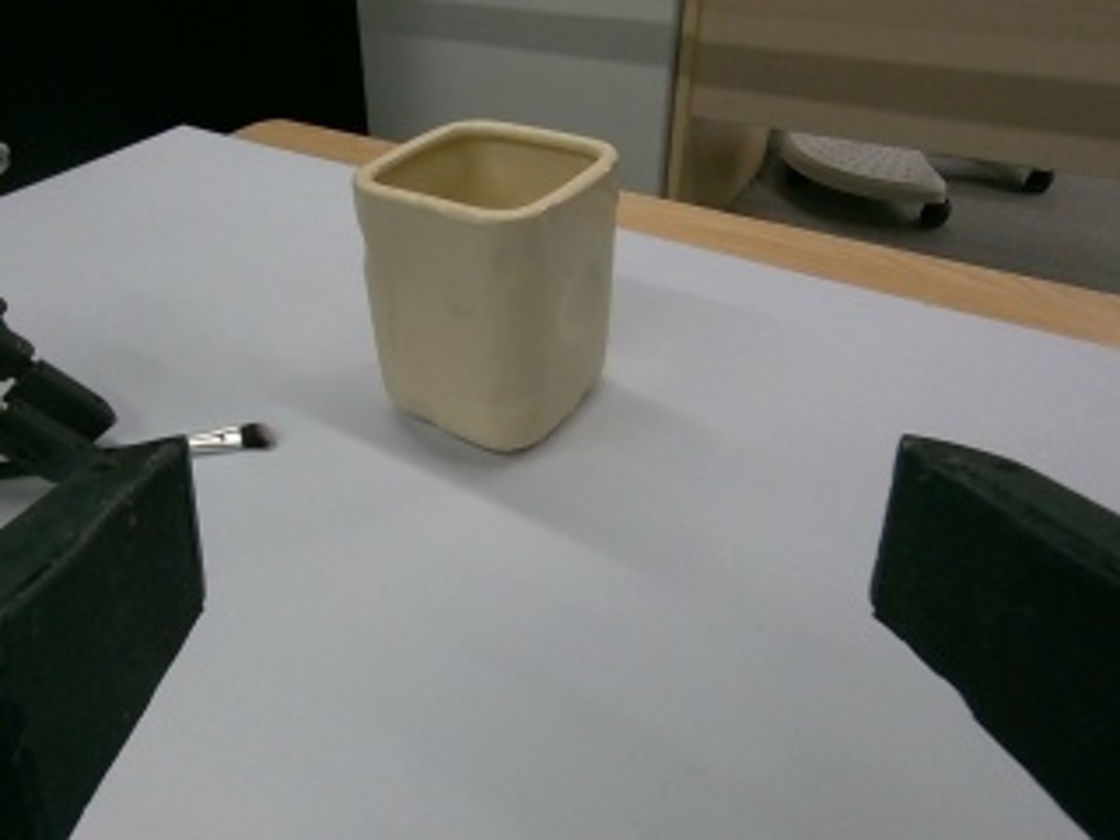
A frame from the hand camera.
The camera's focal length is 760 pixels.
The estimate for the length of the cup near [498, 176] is 134 mm.
